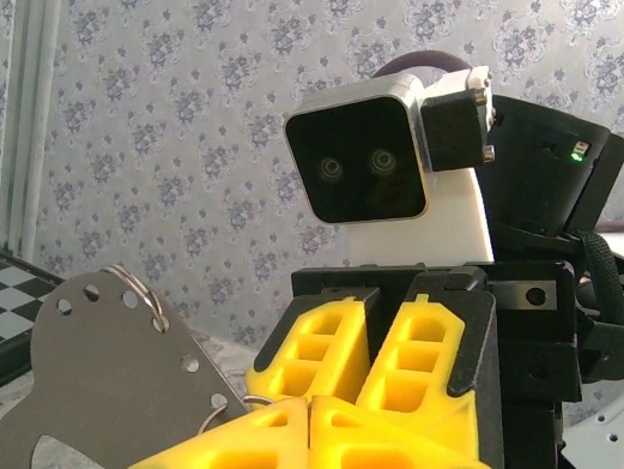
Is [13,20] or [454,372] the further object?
[13,20]

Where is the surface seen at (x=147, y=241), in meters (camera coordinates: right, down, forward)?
(-0.264, 0.012, 0.747)

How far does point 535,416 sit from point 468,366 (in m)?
0.06

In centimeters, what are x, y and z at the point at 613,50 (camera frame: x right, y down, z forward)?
(36.5, -22.2, 58.0)

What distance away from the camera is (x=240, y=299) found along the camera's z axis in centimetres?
74.4

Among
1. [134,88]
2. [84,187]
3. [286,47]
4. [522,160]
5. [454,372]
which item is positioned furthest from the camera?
[84,187]

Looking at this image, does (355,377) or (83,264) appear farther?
(83,264)

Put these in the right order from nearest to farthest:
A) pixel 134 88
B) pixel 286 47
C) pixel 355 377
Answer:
1. pixel 355 377
2. pixel 286 47
3. pixel 134 88

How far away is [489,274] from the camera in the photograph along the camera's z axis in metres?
0.16

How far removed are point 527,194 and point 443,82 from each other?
0.08m

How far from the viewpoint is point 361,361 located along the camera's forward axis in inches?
5.32

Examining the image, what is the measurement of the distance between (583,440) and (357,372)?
0.34m

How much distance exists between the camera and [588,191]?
222mm

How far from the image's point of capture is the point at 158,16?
2.168 feet

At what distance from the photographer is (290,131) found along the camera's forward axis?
153mm

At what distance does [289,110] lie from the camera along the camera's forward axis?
0.66 m

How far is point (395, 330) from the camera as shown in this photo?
12.6 centimetres

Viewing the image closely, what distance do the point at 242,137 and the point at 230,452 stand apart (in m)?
0.64

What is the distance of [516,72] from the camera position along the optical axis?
1.979 feet

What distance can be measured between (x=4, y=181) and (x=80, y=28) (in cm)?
26.6

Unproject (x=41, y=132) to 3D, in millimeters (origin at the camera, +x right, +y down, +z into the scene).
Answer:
(-425, -160, 725)

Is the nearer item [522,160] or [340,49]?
[522,160]

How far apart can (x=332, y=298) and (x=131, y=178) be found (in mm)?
648
